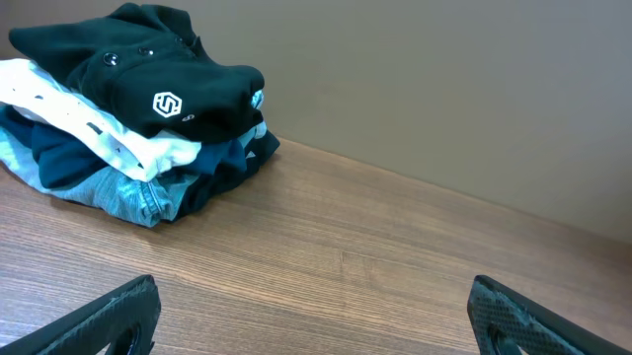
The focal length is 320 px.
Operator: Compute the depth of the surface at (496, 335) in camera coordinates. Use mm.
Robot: 82 mm
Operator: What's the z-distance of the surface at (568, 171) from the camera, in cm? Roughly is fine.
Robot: 64 cm
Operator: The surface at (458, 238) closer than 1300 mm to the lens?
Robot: yes
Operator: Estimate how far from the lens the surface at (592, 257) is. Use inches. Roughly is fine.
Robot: 24 in
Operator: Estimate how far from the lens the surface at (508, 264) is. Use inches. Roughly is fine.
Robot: 19 in
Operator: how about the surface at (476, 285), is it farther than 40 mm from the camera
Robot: yes
